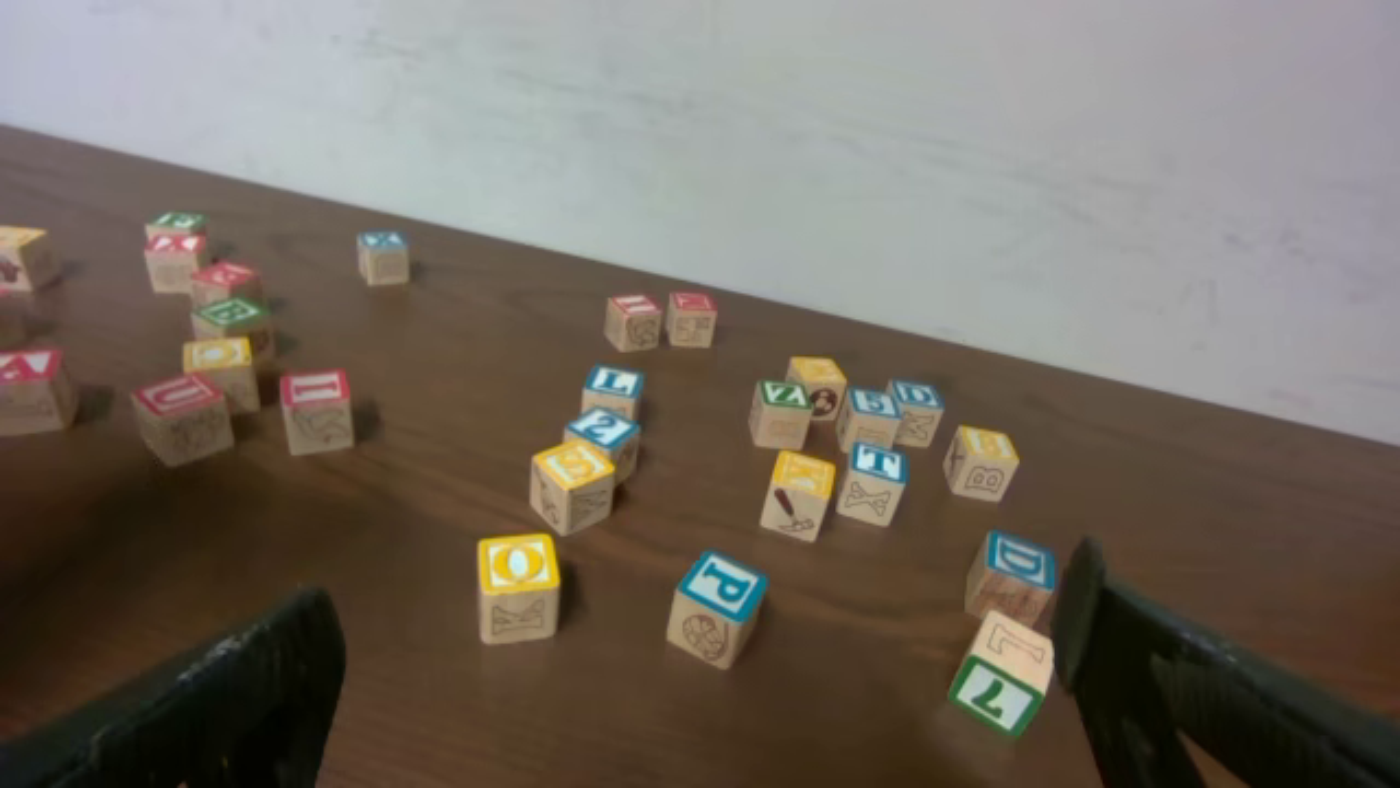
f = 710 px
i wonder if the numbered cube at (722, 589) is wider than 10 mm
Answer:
yes
